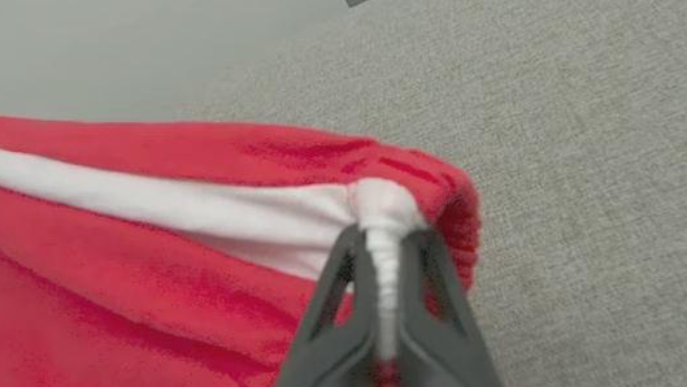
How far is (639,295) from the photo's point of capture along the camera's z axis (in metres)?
0.147

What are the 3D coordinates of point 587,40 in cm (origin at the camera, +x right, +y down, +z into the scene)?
(8.9, -5.6, 22.8)

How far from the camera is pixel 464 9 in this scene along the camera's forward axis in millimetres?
299

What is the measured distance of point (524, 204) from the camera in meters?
0.183

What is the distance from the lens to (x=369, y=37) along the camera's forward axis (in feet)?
1.070

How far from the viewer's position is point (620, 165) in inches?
6.96

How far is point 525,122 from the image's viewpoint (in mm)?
208

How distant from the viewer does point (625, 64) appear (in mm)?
208

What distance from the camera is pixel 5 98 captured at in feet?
2.470

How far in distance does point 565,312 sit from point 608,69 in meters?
0.097

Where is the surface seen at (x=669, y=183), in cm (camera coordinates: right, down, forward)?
(8.6, -0.3, 16.5)

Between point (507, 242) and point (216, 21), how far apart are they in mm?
583

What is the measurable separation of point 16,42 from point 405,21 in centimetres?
55.4

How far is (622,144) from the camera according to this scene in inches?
7.14

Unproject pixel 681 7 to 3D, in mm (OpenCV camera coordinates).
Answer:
(118, -66, 217)
